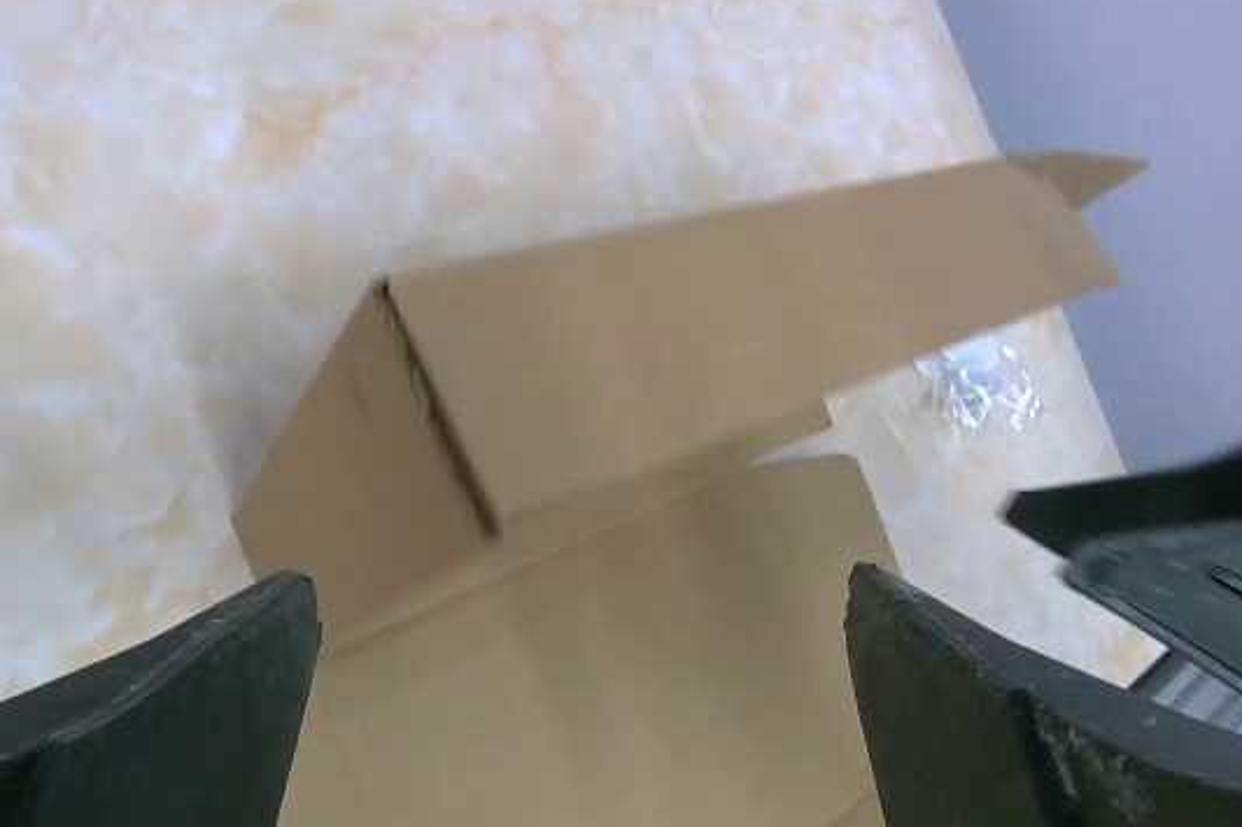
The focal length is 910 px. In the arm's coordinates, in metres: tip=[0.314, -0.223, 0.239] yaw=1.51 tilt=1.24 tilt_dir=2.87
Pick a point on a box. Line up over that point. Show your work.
Box: pixel (583, 793)
Where the gripper would land: (270, 686)
Error right in the picture ≈ 0.135 m
Error up in the picture ≈ -0.039 m
Picture right, in the arm's axes = (cos(yaw), sin(yaw)) = (cos(1.51), sin(1.51)) = (0.061, 0.998)
Picture up, in the arm's axes = (-sin(yaw), cos(yaw)) = (-0.998, 0.061)
Move = error right * picture right + error up * picture up = 0.135 * (0.061, 0.998) + (-0.039) * (-0.998, 0.061) = (0.047, 0.132) m
New position = tip + move = (0.314, -0.223) + (0.047, 0.132) = (0.361, -0.091) m
Distance to move = sqrt(0.047^2 + 0.132^2) = 0.140 m
Lined up before moving (within 0.02 m)? 0.140 >= 0.02, so no
